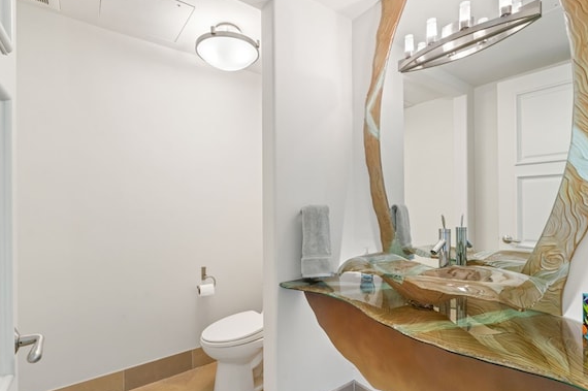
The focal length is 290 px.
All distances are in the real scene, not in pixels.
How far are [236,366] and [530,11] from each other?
2.33 metres

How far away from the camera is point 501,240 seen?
3.91ft

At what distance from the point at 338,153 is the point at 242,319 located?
1361 mm

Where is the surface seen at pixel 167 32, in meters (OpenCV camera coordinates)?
(-0.88, -1.14, 2.08)

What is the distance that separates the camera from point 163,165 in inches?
87.5

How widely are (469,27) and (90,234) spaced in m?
2.39

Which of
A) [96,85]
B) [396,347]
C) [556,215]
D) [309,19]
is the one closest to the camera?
[556,215]

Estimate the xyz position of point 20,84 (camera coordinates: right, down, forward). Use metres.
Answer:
(-1.61, -0.65, 1.74)

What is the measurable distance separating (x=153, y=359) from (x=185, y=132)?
5.62 feet

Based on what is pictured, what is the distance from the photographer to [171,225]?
2238mm

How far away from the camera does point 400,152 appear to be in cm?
159

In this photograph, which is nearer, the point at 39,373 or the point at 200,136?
the point at 39,373

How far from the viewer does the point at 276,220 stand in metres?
1.51

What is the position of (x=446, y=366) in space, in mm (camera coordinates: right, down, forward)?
(541, 609, 1017)

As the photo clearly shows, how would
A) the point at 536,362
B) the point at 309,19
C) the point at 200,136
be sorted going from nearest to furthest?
the point at 536,362 < the point at 309,19 < the point at 200,136

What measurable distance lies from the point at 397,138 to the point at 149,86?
1803mm

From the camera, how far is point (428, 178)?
1.48 m

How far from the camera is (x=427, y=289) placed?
1.16m

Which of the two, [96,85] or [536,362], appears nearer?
[536,362]

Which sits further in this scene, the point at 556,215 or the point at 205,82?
the point at 205,82

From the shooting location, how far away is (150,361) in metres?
2.07

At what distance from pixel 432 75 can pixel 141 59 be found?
197 centimetres

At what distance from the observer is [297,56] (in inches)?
63.3
